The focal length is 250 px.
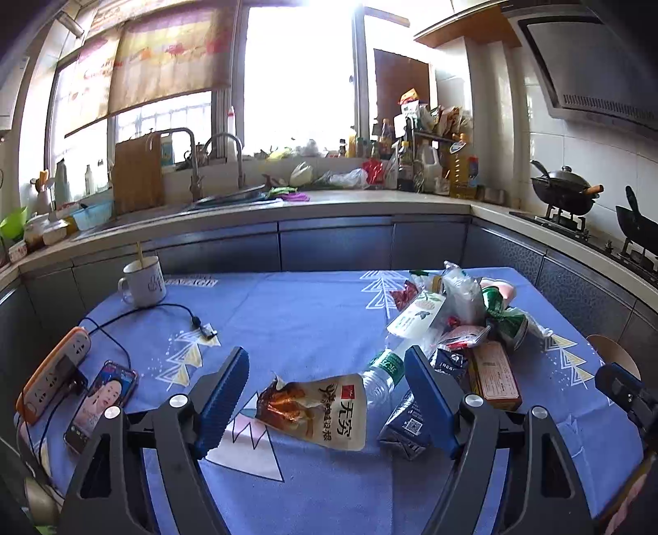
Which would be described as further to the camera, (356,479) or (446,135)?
(446,135)

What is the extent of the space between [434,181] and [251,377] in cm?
121.6

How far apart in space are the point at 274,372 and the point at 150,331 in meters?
0.265

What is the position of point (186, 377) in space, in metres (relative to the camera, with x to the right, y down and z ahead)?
(-0.190, 0.130, 0.290)

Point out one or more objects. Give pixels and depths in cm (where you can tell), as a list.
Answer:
- orange power strip [54,377]
- lit screen [105,401]
- squashed dark blue drink carton [405,426]: 18.6 cm
- white mug [144,282]: 42.9 cm
- green label [385,371]: 24.3 cm
- flat orange-brown cardboard box [496,377]: 24.1 cm

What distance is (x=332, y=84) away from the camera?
1110 millimetres

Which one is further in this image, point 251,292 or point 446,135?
point 446,135

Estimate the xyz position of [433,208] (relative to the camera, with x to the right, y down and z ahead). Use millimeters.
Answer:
(397, -273, 839)

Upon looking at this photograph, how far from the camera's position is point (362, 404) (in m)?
0.222

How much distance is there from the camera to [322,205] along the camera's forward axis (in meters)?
0.724

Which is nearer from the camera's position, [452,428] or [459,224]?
[452,428]

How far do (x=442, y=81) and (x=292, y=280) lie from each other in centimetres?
157.3

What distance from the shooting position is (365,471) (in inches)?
7.42

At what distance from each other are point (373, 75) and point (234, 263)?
1379mm

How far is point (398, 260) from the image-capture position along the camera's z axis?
888 millimetres

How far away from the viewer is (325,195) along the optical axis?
923mm

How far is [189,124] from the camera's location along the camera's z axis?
1036 millimetres

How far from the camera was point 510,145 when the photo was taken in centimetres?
92.2
